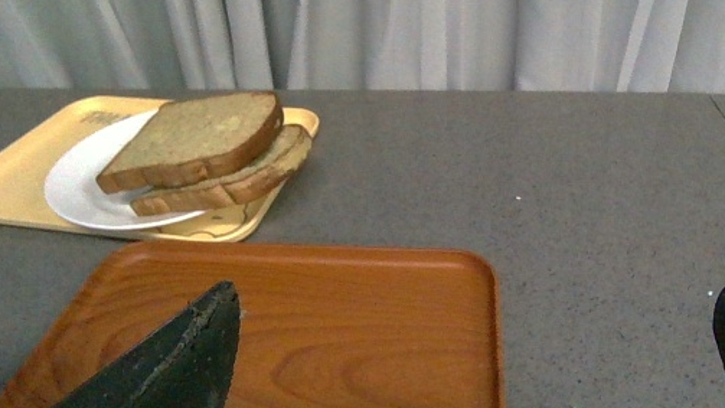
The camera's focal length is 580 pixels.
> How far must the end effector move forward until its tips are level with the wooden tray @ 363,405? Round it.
0.15 meters or so.
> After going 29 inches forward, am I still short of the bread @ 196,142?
No
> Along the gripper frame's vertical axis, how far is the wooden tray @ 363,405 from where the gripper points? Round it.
The gripper should go 0.23 meters down.
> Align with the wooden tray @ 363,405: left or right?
Left, that's it.
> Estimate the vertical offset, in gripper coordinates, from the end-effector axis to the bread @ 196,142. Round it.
The gripper should go 0.14 meters down.
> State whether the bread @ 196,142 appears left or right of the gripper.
Left.
